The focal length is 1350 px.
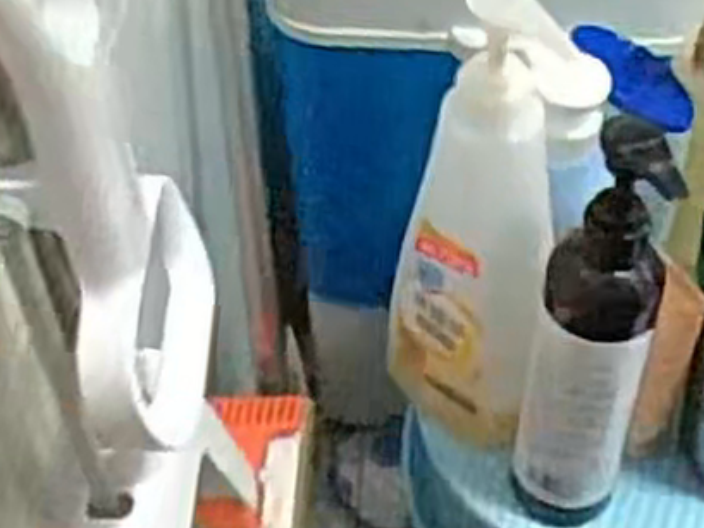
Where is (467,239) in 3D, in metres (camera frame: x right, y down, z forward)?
(0.056, -0.012, 0.649)

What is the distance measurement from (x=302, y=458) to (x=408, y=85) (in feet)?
0.84

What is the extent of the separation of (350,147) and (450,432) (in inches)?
8.50

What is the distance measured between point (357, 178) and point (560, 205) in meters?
0.25

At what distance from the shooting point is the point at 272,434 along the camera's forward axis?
2.394ft

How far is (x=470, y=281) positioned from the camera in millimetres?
668

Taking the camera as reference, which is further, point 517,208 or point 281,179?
point 281,179

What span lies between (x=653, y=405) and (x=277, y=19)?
0.31m

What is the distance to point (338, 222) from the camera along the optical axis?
0.94 meters

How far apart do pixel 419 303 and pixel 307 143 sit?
211mm

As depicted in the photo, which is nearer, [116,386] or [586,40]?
[116,386]

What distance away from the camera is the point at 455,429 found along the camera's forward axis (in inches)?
30.09

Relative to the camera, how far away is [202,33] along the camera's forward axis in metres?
0.75

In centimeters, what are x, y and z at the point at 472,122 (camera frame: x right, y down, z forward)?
(5.5, -6.4, 60.8)

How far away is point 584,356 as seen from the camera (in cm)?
62.7

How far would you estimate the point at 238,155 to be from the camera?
796mm

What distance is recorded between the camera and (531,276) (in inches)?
25.20

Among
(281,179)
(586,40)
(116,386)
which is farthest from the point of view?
(281,179)

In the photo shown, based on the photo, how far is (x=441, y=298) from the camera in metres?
0.69

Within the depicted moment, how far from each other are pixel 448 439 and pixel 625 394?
0.17 metres

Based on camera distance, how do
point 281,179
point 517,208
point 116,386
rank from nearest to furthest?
point 116,386
point 517,208
point 281,179

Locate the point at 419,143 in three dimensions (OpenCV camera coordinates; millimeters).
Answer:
(45, -80, 887)
